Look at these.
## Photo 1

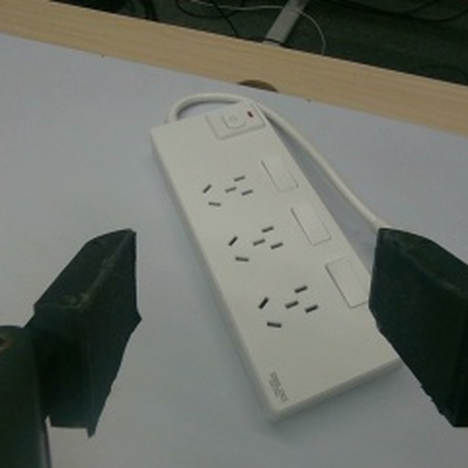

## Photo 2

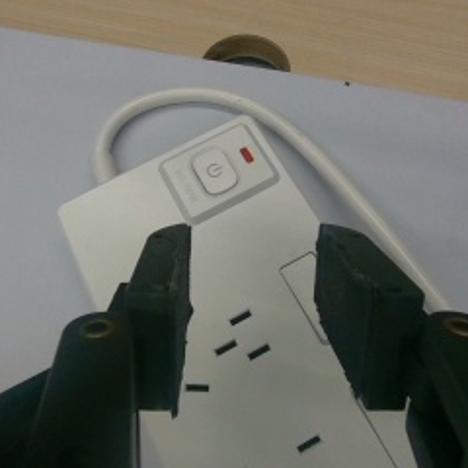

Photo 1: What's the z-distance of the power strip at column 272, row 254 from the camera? 25.3 cm
